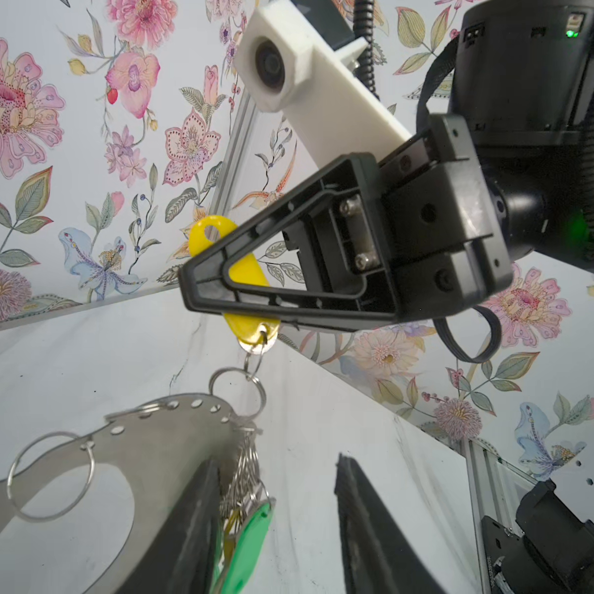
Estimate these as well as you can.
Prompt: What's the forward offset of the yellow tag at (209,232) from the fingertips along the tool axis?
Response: Estimated 66 millimeters.

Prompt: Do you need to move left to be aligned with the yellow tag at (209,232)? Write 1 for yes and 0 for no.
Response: 1

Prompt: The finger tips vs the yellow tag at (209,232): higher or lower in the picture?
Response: In the picture, the finger tips appear lower than the yellow tag at (209,232).

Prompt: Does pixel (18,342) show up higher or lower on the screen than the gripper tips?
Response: In the 2D image, pixel (18,342) appears higher than the gripper tips.

